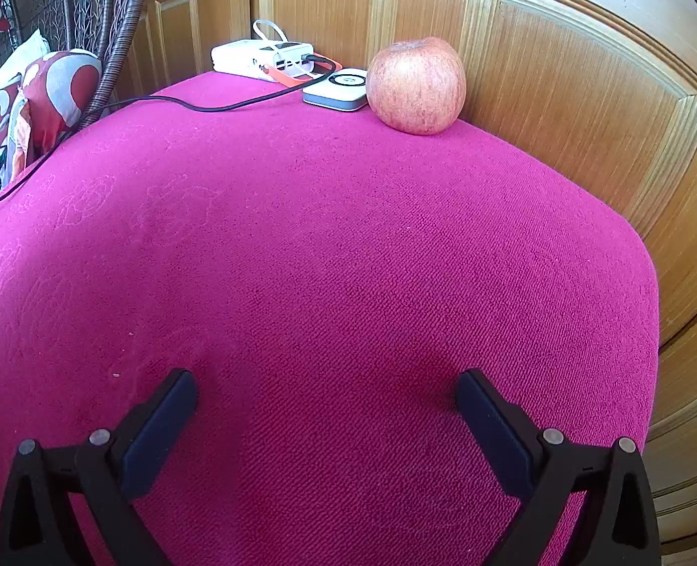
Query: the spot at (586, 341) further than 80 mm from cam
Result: Yes
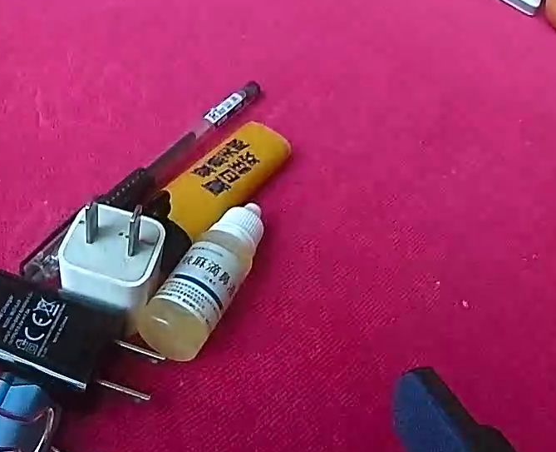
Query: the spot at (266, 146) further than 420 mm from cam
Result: No
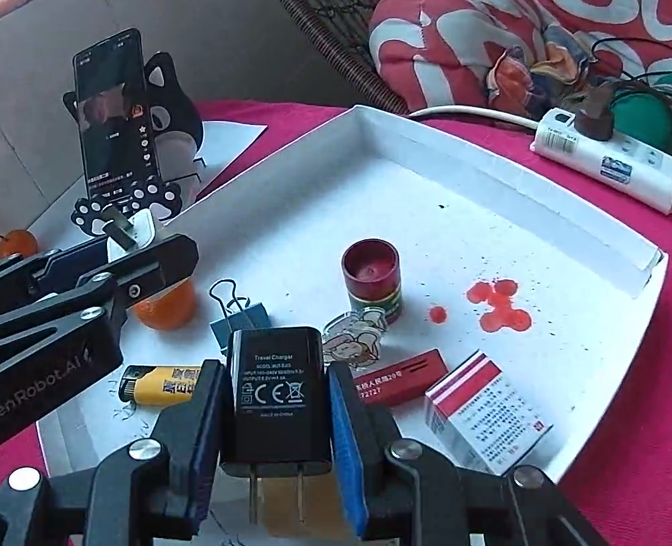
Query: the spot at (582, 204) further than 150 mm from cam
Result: Yes
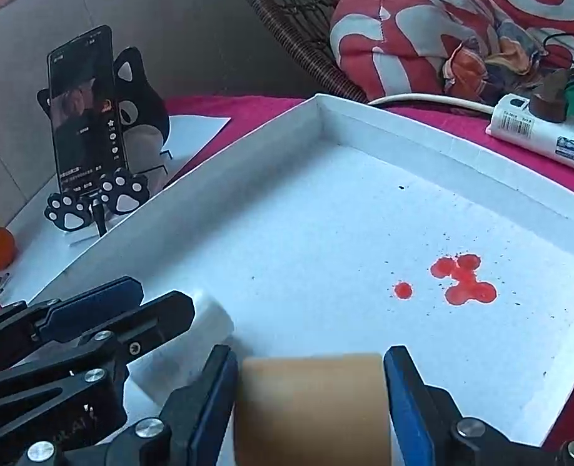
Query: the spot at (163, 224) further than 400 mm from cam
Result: No
